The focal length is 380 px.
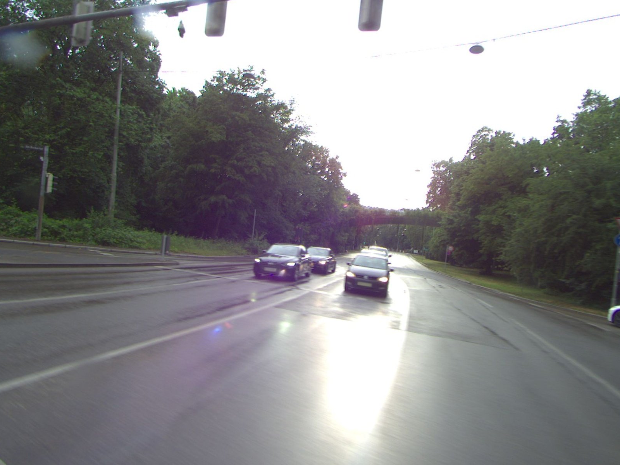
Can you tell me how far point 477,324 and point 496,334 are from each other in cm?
108

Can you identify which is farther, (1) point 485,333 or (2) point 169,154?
(2) point 169,154

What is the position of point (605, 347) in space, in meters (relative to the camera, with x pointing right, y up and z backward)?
(7.29, -2.74, -9.45)

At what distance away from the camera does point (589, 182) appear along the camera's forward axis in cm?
2031

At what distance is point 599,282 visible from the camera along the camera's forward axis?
1998 centimetres

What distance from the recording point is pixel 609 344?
33.3 ft

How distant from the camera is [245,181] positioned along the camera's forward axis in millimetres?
34705

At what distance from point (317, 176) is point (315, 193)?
45.1 feet

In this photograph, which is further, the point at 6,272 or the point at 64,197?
the point at 64,197

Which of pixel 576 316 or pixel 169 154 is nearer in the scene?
pixel 576 316

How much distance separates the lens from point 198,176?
36.8 metres

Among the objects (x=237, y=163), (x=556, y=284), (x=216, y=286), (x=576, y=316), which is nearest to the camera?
(x=216, y=286)

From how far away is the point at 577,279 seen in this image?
2327 cm

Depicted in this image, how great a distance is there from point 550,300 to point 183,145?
109 feet

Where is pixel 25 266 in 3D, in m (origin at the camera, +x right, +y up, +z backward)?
(-7.47, -0.87, -9.95)

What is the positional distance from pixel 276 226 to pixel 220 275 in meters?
31.3

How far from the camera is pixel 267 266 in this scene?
1491 centimetres

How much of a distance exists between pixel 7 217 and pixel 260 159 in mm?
20419

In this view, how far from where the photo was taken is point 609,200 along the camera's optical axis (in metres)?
19.5

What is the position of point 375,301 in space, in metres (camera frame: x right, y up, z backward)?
(2.14, -2.19, -12.53)

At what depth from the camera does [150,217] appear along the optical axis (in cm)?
3908

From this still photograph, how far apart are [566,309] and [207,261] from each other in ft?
63.2

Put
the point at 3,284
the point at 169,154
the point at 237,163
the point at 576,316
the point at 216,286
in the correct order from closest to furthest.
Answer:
1. the point at 3,284
2. the point at 216,286
3. the point at 576,316
4. the point at 237,163
5. the point at 169,154
